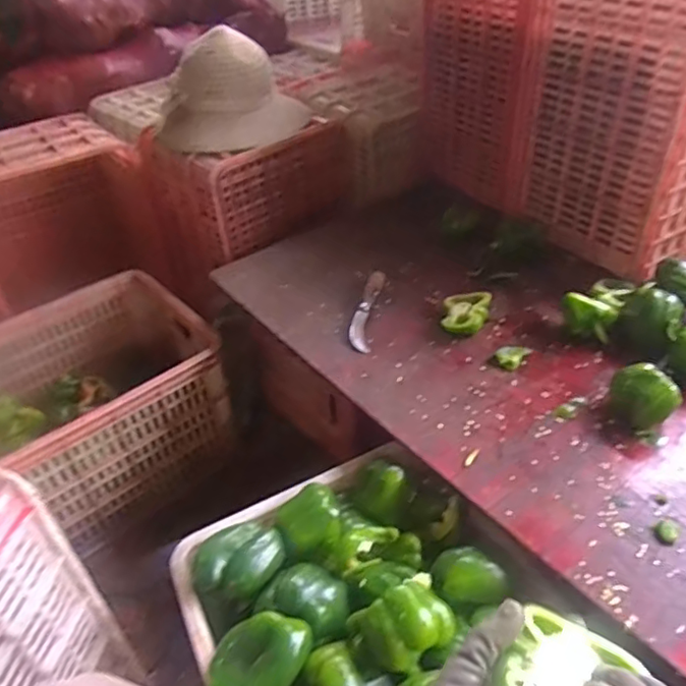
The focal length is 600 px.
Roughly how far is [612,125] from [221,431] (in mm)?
878

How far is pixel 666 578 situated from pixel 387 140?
109.3 cm

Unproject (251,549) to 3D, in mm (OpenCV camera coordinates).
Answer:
(-106, 240, 695)

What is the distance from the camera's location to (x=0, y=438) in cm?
123.9

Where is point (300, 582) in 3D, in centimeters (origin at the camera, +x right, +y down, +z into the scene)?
(-4.7, 26.4, 65.8)

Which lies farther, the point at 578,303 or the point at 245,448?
the point at 245,448

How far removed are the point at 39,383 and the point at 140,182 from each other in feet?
1.84

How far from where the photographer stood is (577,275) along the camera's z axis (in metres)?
1.07

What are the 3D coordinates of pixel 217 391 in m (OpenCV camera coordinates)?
(-0.238, 0.091, 1.131)

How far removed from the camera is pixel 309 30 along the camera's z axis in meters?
2.30

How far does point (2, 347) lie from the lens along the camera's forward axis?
1358 mm

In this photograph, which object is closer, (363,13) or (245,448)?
(245,448)

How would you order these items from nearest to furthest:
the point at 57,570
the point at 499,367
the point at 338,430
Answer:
the point at 57,570
the point at 499,367
the point at 338,430

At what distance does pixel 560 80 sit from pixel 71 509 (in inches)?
44.34

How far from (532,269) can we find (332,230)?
39.5 centimetres

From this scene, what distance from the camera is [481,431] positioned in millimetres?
768

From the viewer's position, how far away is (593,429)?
0.76 metres

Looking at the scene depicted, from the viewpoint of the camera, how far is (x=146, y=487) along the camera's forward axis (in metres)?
1.16

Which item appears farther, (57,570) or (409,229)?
(409,229)

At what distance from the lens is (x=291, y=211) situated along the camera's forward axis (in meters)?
1.40

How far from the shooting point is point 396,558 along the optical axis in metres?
0.70

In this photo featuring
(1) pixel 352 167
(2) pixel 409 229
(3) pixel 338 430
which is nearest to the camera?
(3) pixel 338 430

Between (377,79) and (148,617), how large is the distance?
1399 millimetres
